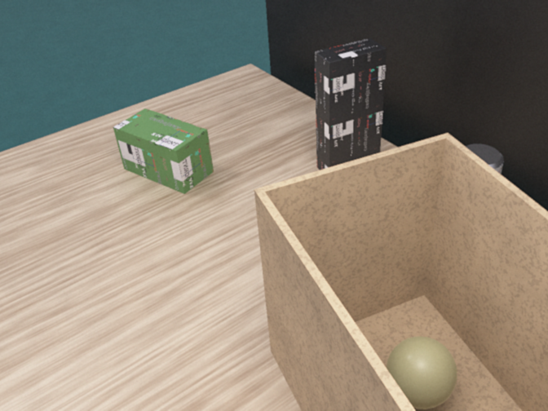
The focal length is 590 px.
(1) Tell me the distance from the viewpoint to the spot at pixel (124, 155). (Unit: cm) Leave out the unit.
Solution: 91.6
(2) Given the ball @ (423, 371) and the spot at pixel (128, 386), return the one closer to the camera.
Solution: ball @ (423, 371)
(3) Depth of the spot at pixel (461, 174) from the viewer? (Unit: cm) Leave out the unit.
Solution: 54.6
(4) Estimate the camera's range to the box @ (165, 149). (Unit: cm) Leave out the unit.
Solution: 84.5
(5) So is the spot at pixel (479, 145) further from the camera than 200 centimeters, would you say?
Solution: no
